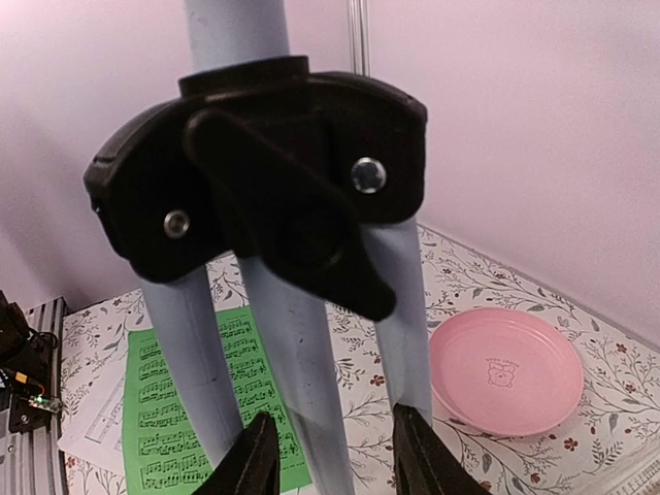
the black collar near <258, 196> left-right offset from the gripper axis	left: 1.4 cm
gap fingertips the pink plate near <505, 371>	35.7 cm
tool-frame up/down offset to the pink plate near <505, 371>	down: 20.5 cm
